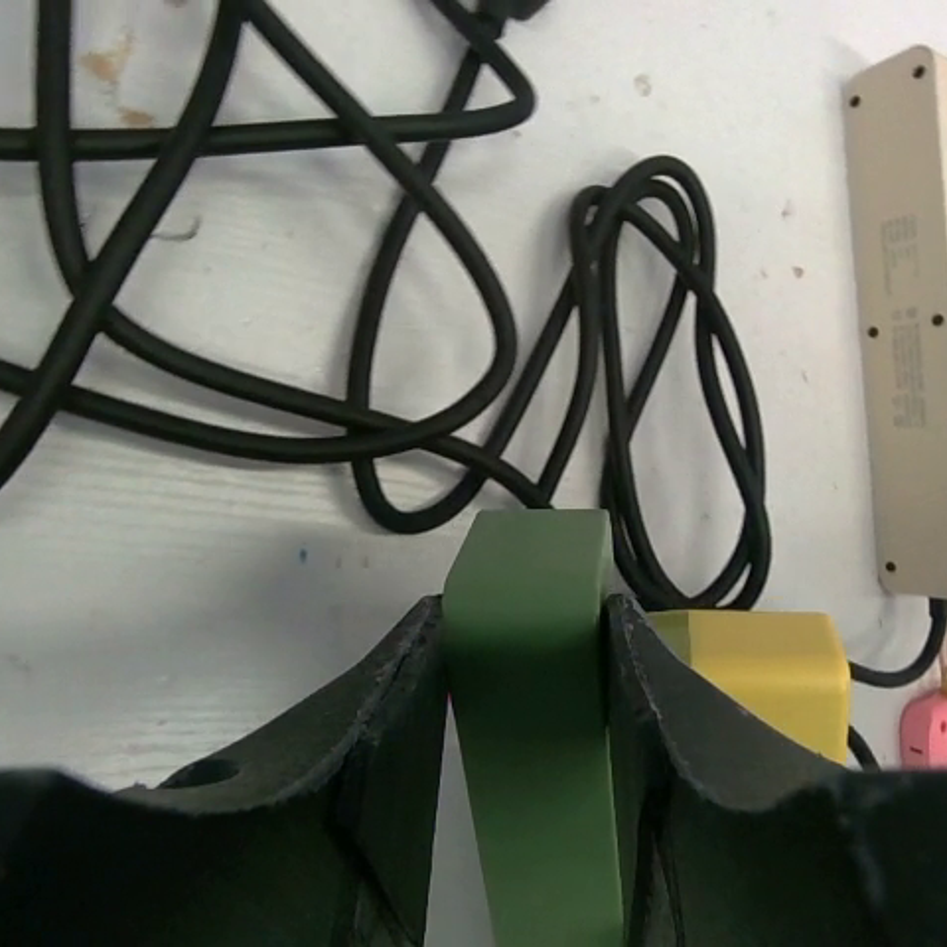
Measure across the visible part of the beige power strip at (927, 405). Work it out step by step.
True size ≈ 24.7 cm
Edges: (901, 53), (942, 596)
Size in the image = sqrt((942 - 901)^2 + (596 - 53)^2) = 545 px
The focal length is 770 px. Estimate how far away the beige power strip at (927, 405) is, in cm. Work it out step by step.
Distance from the camera = focal length * true size / size in the image = 770 * 24.7 / 545 = 34.9 cm
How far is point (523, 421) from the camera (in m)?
0.258
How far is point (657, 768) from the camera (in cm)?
8.2
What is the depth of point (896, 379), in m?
0.361
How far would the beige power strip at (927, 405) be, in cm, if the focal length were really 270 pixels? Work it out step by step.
Distance from the camera = focal length * true size / size in the image = 270 * 24.7 / 545 = 12.2 cm
